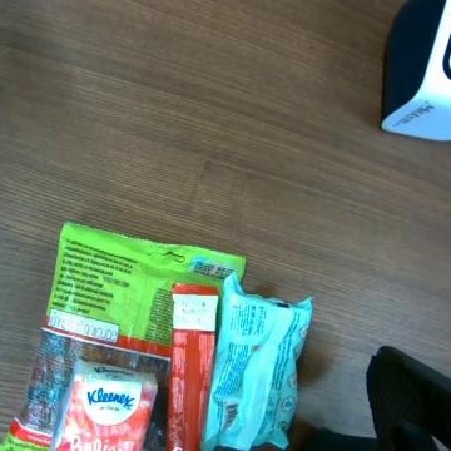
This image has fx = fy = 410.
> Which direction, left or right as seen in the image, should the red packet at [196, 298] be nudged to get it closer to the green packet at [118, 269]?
left
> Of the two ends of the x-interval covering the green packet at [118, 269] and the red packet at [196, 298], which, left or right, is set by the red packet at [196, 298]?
right
